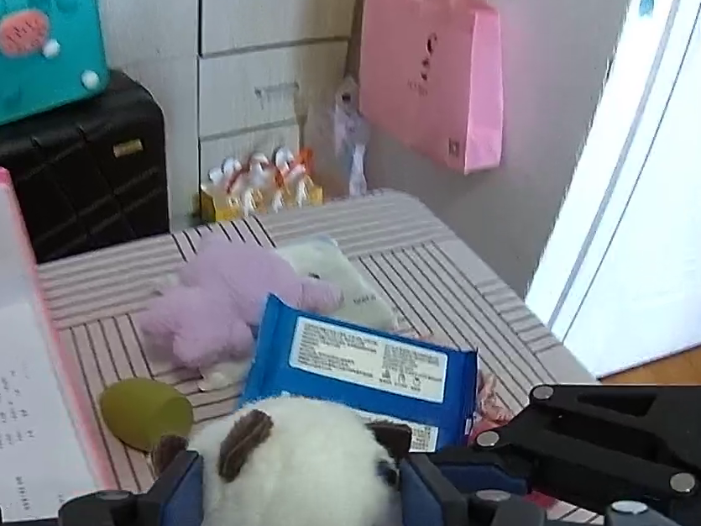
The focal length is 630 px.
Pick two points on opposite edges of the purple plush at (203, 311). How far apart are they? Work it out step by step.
Real size ≈ 10.1 cm
Edge pixels: (145, 343), (289, 264)
Size in the image = √((289 - 145)² + (343 - 264)²) = 164 px
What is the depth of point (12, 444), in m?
0.326
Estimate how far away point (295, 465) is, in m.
0.149
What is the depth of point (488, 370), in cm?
41.1
